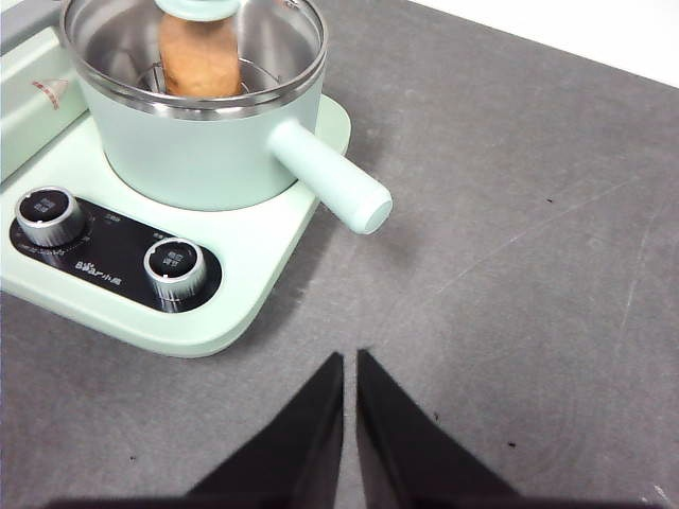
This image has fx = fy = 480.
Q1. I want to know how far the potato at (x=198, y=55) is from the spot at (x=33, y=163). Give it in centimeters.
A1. 14.3

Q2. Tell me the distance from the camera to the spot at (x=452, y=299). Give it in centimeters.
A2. 38.4

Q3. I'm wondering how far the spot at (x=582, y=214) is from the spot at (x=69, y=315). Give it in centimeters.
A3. 43.4

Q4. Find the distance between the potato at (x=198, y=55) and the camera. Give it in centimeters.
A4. 29.6

